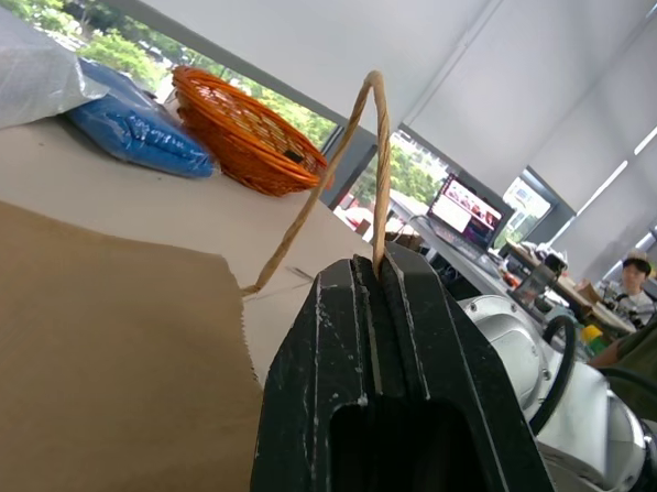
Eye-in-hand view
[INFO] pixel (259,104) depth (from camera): 71 centimetres.
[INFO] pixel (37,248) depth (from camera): 25 centimetres.
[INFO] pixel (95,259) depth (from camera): 28 centimetres.
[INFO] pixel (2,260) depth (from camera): 23 centimetres.
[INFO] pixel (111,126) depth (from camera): 41 centimetres.
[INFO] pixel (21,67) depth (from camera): 32 centimetres.
